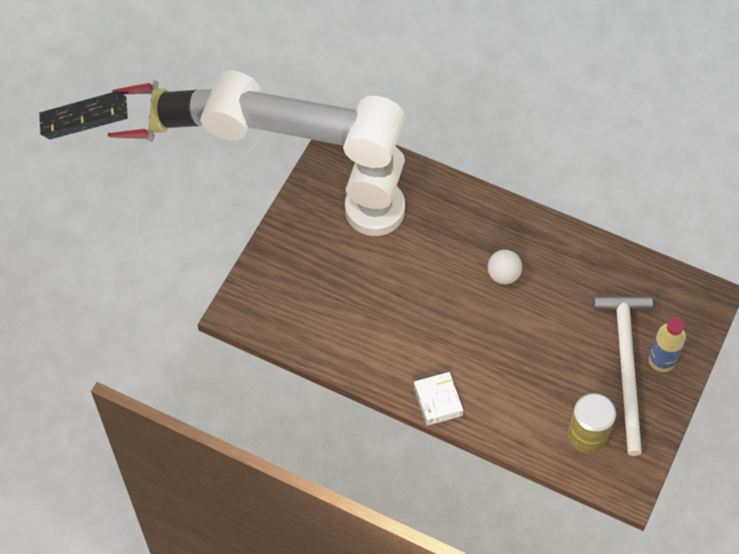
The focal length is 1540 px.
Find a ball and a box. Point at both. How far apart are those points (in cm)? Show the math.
Ball: at (504, 267), depth ≈ 293.9 cm
Box: at (83, 115), depth ≈ 303.6 cm
Gap across the image ≈ 87.8 cm
Depth gap = 303.6 - 293.9 = 9.7 cm
Total distance = sqrt(gap across the image^2 + depth gap^2) = sqrt(87.8^2 + 9.7^2) = 88.3 cm
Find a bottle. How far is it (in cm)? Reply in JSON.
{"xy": [667, 345], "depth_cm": 281.1}
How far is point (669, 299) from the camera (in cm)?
297.8
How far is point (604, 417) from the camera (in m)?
2.736
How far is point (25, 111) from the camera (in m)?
4.156
